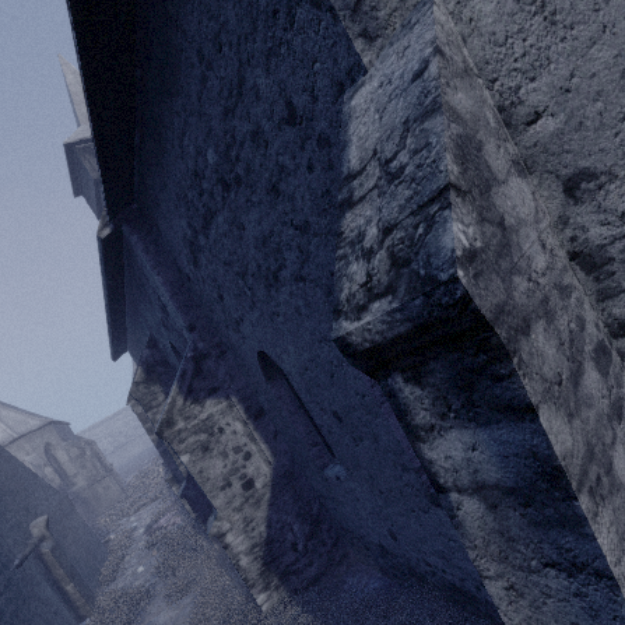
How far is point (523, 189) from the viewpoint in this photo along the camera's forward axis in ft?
6.95

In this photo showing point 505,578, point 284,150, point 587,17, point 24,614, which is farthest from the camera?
point 24,614

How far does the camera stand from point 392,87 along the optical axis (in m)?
2.26

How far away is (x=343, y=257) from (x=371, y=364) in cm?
52

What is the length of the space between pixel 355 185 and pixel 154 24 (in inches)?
127

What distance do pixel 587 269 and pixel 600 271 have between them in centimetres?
6

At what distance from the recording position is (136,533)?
20194mm

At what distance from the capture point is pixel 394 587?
19.7 feet

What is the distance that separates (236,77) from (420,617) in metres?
6.08

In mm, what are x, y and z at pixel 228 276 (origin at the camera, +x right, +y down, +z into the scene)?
(-1042, -427, 5949)

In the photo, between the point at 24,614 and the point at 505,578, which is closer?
the point at 505,578

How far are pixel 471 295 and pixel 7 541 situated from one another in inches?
542

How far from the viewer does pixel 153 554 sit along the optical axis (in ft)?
50.9

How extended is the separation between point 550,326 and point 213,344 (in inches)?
261

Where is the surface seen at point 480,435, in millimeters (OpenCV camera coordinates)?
(659, 484, 1651)

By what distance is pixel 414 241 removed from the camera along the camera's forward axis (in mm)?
1679

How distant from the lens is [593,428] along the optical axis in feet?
5.56

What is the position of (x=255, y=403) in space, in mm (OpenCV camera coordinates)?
(-976, 1624, 7827)

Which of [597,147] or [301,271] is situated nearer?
[597,147]

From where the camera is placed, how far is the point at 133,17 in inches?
180

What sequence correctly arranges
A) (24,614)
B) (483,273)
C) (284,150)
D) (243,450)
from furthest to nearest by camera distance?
(24,614) → (243,450) → (284,150) → (483,273)

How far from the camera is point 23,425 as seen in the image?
32.2 m

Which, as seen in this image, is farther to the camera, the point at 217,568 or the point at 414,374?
the point at 217,568
